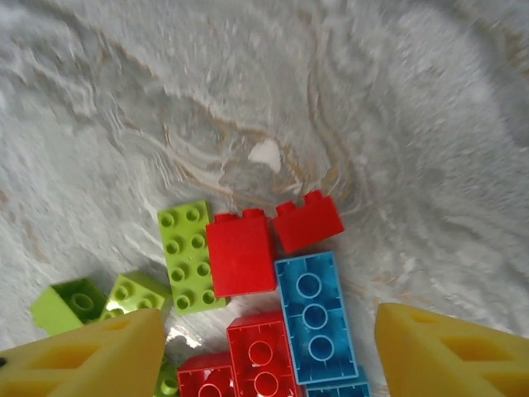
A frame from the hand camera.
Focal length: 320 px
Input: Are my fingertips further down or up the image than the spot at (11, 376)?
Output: Up.
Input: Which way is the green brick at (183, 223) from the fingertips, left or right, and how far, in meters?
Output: 0.050 meters to the left.
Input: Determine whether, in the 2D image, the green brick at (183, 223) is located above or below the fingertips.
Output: Above.
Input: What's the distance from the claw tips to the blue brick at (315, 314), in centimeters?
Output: 8.5 centimeters.
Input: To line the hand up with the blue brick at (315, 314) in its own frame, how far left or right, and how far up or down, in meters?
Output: 0.025 meters to the right, then 0.056 meters down.
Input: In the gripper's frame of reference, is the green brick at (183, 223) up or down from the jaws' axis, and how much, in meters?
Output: 0.024 meters down.
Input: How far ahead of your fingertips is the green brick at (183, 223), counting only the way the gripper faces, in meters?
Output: 0.099 meters.
